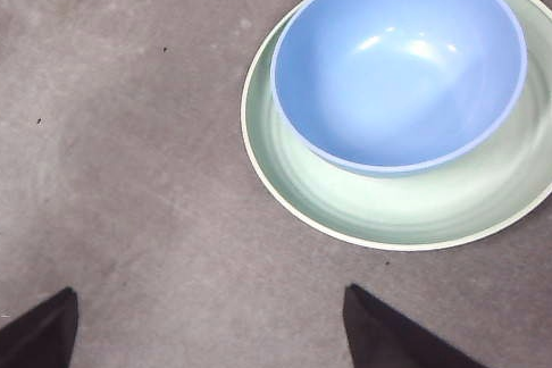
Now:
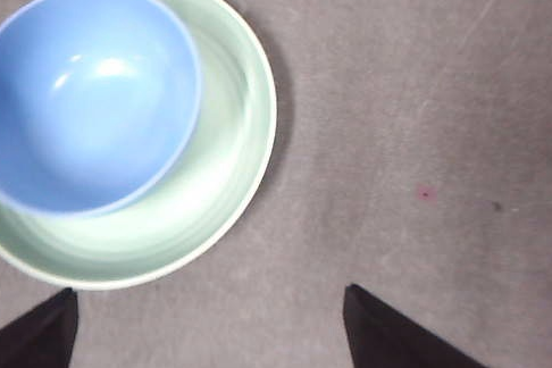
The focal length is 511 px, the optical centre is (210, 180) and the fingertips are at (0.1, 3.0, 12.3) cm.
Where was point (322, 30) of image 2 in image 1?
out of view
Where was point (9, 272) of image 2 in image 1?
[254, 199]
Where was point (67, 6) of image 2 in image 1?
out of view
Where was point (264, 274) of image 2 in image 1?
[506, 292]
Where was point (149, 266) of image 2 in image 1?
[384, 239]
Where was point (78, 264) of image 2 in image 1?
[318, 212]
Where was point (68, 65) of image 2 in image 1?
[376, 35]
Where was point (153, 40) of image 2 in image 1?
[478, 32]
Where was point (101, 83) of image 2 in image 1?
[397, 61]
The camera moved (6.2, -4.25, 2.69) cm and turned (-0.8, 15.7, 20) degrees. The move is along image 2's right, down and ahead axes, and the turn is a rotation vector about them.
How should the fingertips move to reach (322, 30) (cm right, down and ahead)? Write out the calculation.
Same point in image 1: out of view, so can't triangulate
Depth ~ 33.4 cm
Right of the camera = (x - centre x) * depth / focal length = (322 - 210) * 33.4 / 511 = 7.3 cm
Down from the camera = (y - centre y) * depth / focal length = (30 - 180) * 33.4 / 511 = -9.8 cm
Offset = (right, down, depth) - fingertips = (7.3, -9.8, 33.4) - (0.1, 3.0, 12.3) = (7.2, -12.8, 21.1) cm
Between the fingers? no
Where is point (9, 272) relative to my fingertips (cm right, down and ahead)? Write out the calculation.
Same point in image 1: (254, 199)
Lens distortion: small
Without the rotation = (254, 199) rotated by (0.8, -15.7, -20) degrees = (118, 200)
Parallax in x = 118 - 9 = 109 px
Pixels from centre = 118 - 210 = -92 px
Depth = (focal length * move right - pixels from centre * move ahead) / parallax = (511 * 6.2 - (-92) * 2.69) / 109 = (3168.2 - (-247.48)) / 109 = 3415.68 / 109 = 31.3 cm
Right of the camera ~ -12.2 cm
Down from the camera ~ 5.6 cm
Offset = (right, down, depth) - fingertips = (-12.2, 5.6, 31.3) - (0.1, 3.0, 12.3) = (-12.3, 2.6, 19.0) cm
Between the fingers? no
